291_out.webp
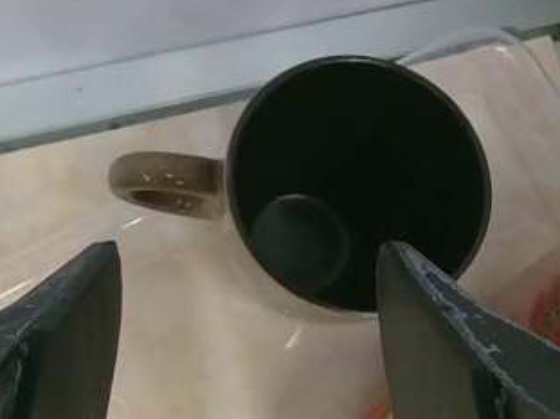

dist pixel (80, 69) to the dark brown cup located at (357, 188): 116 millimeters
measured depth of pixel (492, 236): 293 millimeters
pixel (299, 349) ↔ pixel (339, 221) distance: 46 millimeters
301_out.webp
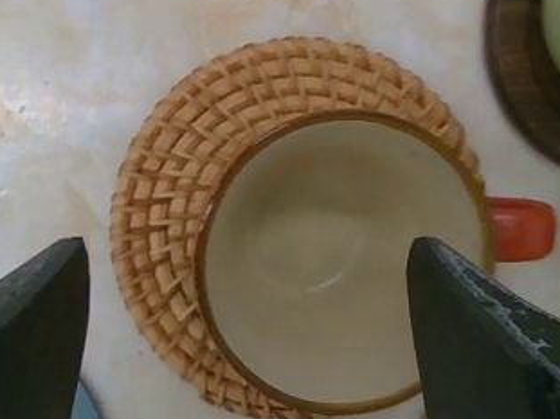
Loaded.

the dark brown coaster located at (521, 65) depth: 222 millimeters
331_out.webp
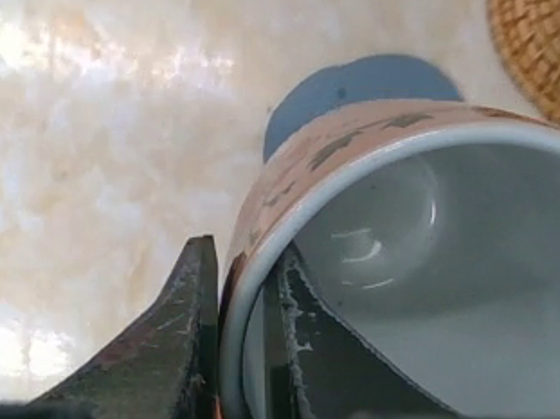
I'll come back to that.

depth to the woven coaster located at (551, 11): 305 millimeters
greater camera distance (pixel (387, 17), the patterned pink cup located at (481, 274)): Pixel (387, 17)
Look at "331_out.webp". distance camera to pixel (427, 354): 179 millimeters
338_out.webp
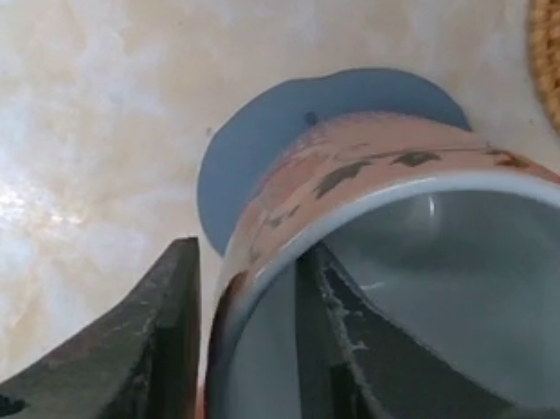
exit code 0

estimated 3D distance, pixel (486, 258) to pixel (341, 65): 69 millimeters
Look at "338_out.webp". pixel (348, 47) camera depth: 217 millimeters
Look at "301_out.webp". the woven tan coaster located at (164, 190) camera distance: 213 millimeters
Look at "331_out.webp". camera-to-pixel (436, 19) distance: 306 millimeters
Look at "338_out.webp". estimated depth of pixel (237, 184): 225 millimeters
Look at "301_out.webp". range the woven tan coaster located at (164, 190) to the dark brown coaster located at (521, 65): 108 millimeters
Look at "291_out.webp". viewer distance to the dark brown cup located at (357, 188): 258 millimeters
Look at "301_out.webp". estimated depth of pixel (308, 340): 176 millimeters
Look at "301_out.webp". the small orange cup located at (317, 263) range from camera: 221 millimeters
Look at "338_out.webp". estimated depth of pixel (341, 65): 219 millimeters
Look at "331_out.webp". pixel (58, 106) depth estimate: 293 millimeters
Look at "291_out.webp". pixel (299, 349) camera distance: 271 millimeters
